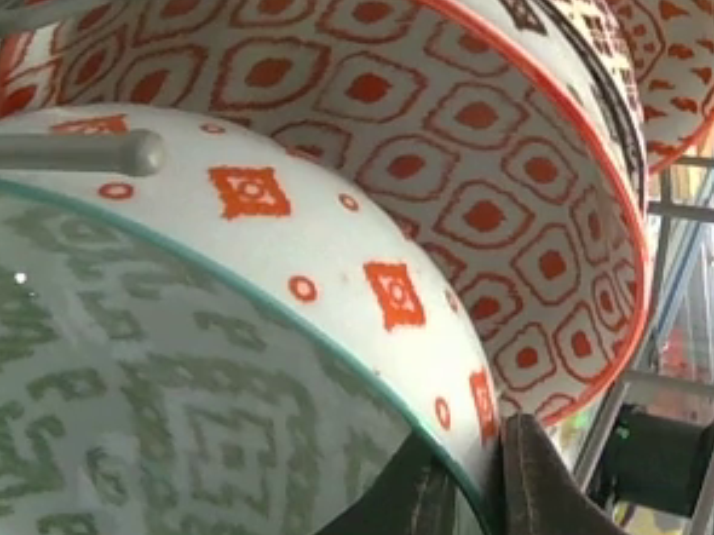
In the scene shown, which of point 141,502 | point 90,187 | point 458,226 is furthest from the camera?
point 141,502

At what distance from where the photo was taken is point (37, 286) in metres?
0.154

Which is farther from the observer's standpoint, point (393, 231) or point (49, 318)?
point (49, 318)

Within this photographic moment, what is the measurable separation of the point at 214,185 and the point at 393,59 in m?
0.045

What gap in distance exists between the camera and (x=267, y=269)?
0.100 meters

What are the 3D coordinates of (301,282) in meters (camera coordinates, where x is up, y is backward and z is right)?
(-0.001, -0.102, -0.006)

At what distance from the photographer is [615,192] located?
137mm

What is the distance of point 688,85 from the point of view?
0.213 metres

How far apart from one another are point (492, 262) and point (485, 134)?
0.071 feet

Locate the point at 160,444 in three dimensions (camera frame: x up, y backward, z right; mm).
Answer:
(-31, -173, -34)

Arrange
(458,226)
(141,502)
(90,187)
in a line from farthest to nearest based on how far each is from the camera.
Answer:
1. (141,502)
2. (458,226)
3. (90,187)

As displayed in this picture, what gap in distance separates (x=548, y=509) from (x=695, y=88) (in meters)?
0.158

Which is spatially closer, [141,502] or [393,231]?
[393,231]

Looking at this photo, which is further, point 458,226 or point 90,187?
point 458,226

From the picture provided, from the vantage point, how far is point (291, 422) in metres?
0.163

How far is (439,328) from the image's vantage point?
0.115 m

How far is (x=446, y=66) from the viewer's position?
138 millimetres

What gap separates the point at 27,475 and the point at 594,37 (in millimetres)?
124

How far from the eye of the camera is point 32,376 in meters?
0.166

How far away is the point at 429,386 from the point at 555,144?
51 millimetres

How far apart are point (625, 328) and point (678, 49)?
93mm

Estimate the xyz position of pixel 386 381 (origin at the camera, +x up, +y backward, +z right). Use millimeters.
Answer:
(-12, -101, 3)

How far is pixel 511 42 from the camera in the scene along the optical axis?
0.437 feet
